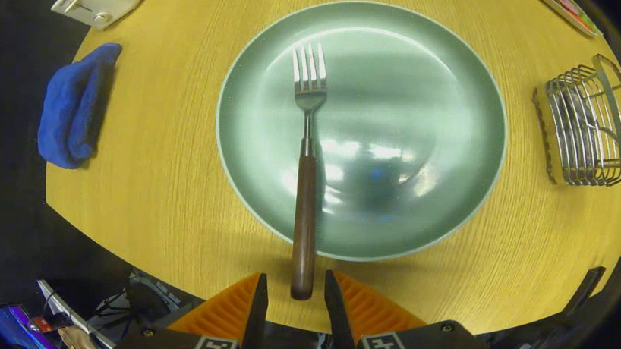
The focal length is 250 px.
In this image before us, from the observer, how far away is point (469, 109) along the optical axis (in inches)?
6.34

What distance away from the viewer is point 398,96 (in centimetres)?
17.9

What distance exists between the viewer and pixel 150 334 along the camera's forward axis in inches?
2.29

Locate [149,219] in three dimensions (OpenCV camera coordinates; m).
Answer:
(-0.179, 0.058, 0.234)

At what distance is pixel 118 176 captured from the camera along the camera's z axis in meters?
0.248

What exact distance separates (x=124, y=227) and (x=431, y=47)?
1.314ft

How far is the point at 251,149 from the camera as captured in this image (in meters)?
0.195

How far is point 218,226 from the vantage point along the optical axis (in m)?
0.215

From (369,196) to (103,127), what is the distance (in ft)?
1.187

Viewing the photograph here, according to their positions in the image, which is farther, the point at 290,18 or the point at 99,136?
the point at 99,136

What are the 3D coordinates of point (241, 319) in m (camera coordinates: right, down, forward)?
(-0.029, 0.073, 0.088)

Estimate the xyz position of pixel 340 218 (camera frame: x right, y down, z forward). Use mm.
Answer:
(23, 38, 182)

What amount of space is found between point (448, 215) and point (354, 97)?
0.124 m

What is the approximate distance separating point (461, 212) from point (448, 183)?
1.15 inches

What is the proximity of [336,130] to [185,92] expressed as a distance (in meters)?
0.169

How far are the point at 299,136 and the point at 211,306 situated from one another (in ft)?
0.490

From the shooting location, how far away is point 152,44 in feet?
0.816

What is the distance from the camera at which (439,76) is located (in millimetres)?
169

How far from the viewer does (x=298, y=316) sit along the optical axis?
19.6cm

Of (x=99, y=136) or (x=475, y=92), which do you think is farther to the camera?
(x=99, y=136)
